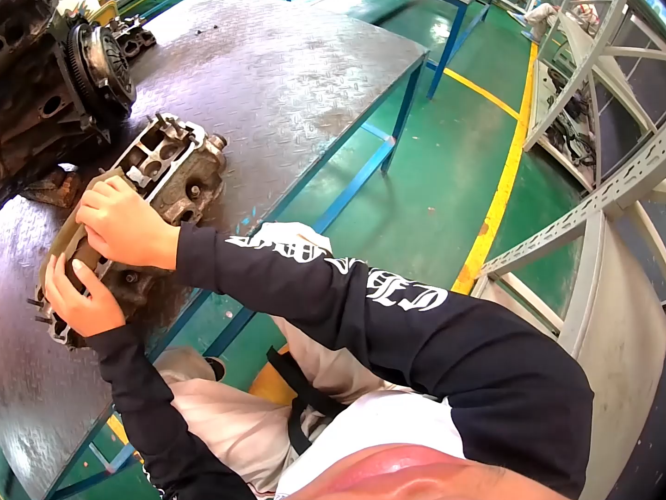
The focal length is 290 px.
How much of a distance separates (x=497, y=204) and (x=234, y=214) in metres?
1.31

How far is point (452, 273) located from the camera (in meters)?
1.16

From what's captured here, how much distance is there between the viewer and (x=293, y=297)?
311mm

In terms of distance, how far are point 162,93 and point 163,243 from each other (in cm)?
54.4

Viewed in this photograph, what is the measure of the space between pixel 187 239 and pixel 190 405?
260 millimetres

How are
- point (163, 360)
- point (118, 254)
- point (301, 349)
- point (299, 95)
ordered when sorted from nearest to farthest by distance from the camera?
point (118, 254) < point (301, 349) < point (163, 360) < point (299, 95)

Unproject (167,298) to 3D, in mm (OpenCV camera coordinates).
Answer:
(-272, 84, 410)

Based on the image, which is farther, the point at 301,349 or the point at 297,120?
the point at 297,120

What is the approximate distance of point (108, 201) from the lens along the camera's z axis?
0.785 feet

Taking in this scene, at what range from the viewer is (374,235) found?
1.20 metres

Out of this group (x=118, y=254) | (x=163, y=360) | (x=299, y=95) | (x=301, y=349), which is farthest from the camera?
(x=299, y=95)

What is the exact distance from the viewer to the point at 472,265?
1155 mm

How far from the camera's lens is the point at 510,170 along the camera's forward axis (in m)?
1.35

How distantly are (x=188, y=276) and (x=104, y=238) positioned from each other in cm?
10.9

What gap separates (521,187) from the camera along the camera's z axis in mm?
1315

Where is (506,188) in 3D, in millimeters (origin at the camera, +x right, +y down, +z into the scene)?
(943, -314, 1302)

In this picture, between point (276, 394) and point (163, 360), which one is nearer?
point (163, 360)

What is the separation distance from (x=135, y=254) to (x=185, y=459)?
0.28m

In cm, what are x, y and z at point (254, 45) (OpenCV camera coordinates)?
(-20.0, -56.7, 61.6)

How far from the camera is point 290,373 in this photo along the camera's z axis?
0.57m

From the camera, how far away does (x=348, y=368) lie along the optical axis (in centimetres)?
40.5

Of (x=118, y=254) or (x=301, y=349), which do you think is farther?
(x=301, y=349)

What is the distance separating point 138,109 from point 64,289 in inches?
21.90
